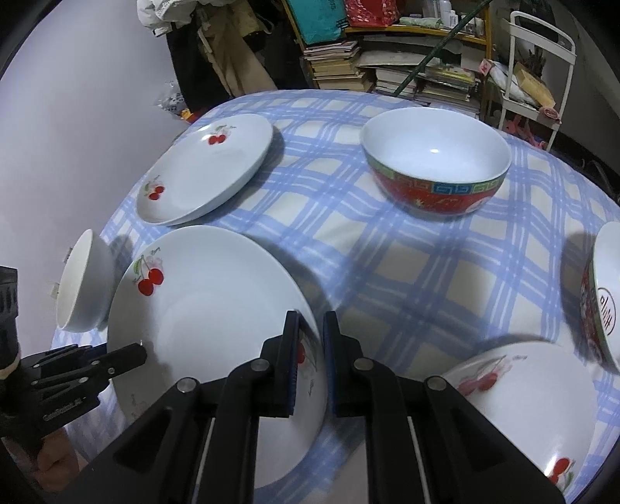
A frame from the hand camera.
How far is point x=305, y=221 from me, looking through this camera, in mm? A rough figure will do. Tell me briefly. Around 176 mm.
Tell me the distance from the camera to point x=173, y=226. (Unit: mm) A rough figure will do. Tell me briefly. Depth: 230 mm.
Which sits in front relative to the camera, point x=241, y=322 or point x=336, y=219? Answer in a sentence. Point x=241, y=322 is closer.
